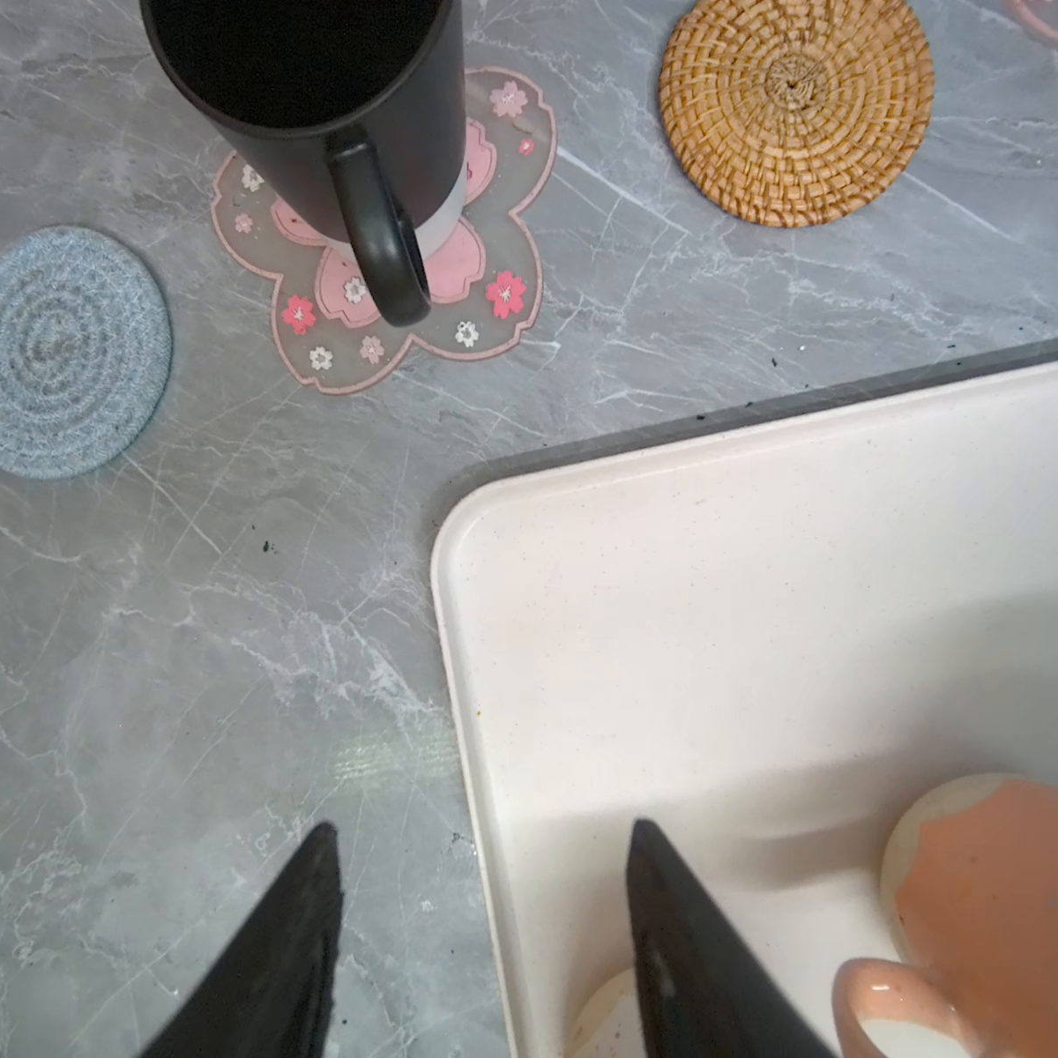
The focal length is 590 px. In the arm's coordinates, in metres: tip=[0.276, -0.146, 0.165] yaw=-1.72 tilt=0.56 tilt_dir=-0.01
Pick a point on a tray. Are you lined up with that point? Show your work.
Tray: pixel (1031, 570)
Spot straight below the gripper: (509, 684)
Offset right in the picture ~ 0.202 m
Offset up in the picture ~ 0.043 m
Picture right, in the arm's axes = (cos(yaw), sin(yaw)) = (cos(-1.72), sin(-1.72)) = (-0.149, -0.989)
Picture up, in the arm's axes = (-sin(yaw), cos(yaw)) = (0.989, -0.149)
Move = offset right * picture right + offset up * picture up = 0.202 * (-0.149, -0.989) + 0.043 * (0.989, -0.149) = (0.012, -0.206) m
Target = tip + move = (0.276, -0.146) + (0.012, -0.206) = (0.288, -0.352) m
Distance to move = sqrt(0.012**2 + (-0.206)**2) = 0.206 m
Lined up (within 0.02 m)? 0.206 >= 0.02, so no
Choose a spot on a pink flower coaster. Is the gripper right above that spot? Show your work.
Pink flower coaster: pixel (338, 346)
Spot straight below the gripper: (509, 684)
Offset right in the picture ~ -0.074 m
Offset up in the picture ~ 0.135 m
Picture right, in the arm's axes = (cos(yaw), sin(yaw)) = (cos(-1.72), sin(-1.72)) = (-0.149, -0.989)
Picture up, in the arm's axes = (-sin(yaw), cos(yaw)) = (0.989, -0.149)
Move = offset right * picture right + offset up * picture up = -0.074 * (-0.149, -0.989) + 0.135 * (0.989, -0.149) = (0.145, 0.053) m
Target = tip + move = (0.276, -0.146) + (0.145, 0.053) = (0.421, -0.093) m
Distance to move = sqrt(0.145**2 + 0.053**2) = 0.154 m
Lined up (within 0.02 m)? 0.154 >= 0.02, so no
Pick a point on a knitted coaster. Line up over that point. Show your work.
Knitted coaster: pixel (61, 336)
Spot straight below the gripper: (509, 684)
Offset right in the picture ~ -0.200 m
Offset up in the picture ~ 0.142 m
Picture right, in the arm's axes = (cos(yaw), sin(yaw)) = (cos(-1.72), sin(-1.72)) = (-0.149, -0.989)
Picture up, in the arm's axes = (-sin(yaw), cos(yaw)) = (0.989, -0.149)
Move = offset right * picture right + offset up * picture up = -0.200 * (-0.149, -0.989) + 0.142 * (0.989, -0.149) = (0.170, 0.177) m
Target = tip + move = (0.276, -0.146) + (0.170, 0.177) = (0.446, 0.031) m
Distance to move = sqrt(0.170**2 + 0.177**2) = 0.245 m
Lined up to begin with (within 0.02 m)? 0.245 >= 0.02, so no
